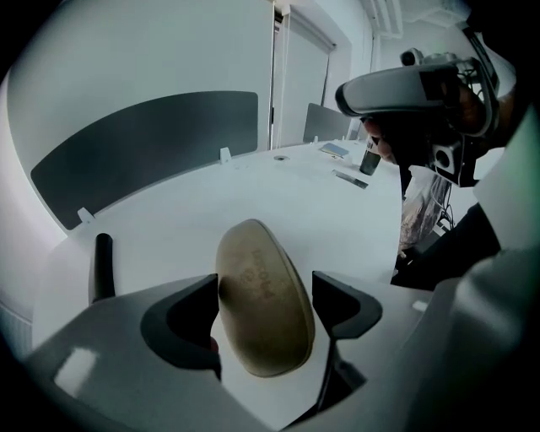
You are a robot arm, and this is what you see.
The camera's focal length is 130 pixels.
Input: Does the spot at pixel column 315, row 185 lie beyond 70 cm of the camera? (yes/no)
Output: no
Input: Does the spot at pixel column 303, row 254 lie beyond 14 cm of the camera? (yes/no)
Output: yes
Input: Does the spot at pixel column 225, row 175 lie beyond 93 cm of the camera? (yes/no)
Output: no
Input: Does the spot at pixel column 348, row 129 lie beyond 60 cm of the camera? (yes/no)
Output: yes
